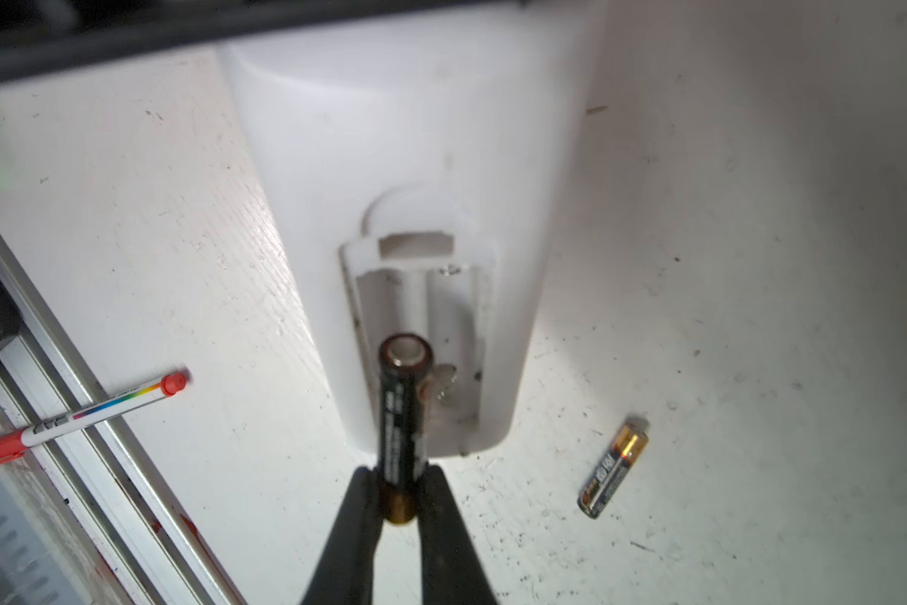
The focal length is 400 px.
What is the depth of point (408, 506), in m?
0.086
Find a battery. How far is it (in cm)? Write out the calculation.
Position in the image: (617, 461)
Endpoints: (583, 512), (638, 428)
Size in the image = √((638 − 583)² + (512 − 428)²) = 100 px
Real size ≈ 4.5 cm
Distance = focal length × real size / size in the image = 400 × 4.5 / 100 = 18.0 cm
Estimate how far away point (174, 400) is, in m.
0.222
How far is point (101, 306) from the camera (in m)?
0.221
